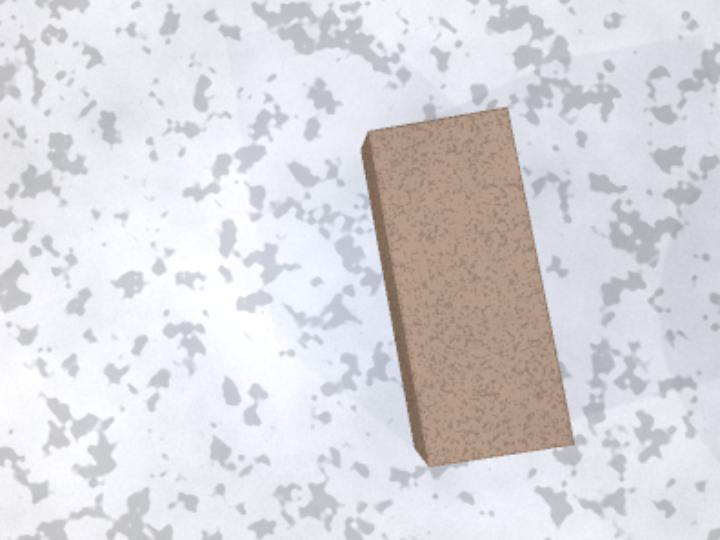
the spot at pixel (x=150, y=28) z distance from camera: 28.7 cm.
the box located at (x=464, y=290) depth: 25.7 cm.
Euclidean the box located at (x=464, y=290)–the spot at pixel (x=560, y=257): 5.2 cm.
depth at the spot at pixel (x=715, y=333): 29.7 cm.
